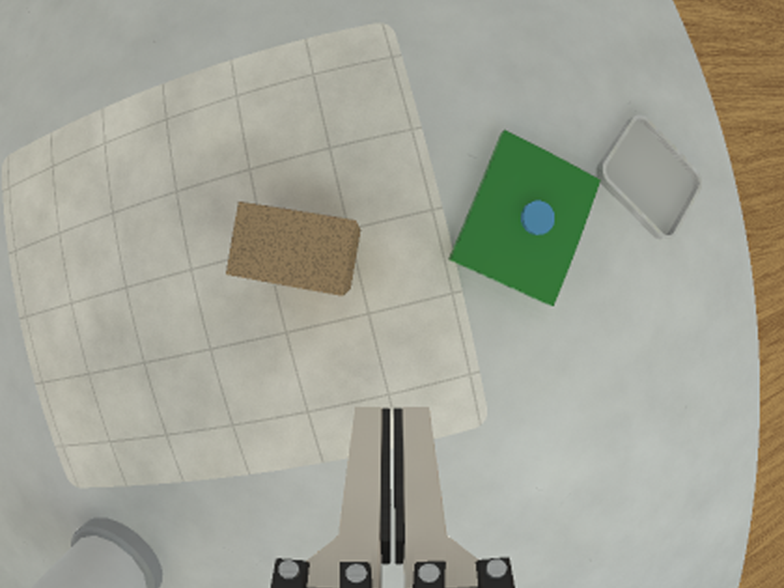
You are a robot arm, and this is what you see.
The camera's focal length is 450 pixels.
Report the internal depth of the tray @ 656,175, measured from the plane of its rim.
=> 8mm
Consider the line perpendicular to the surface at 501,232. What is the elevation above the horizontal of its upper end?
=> 90°
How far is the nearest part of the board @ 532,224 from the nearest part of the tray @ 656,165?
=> 5mm
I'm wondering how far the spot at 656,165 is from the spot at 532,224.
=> 127mm
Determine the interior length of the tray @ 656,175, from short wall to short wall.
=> 76mm
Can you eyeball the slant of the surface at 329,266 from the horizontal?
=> 0°
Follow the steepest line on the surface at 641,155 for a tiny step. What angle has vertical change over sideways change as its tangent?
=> 0°
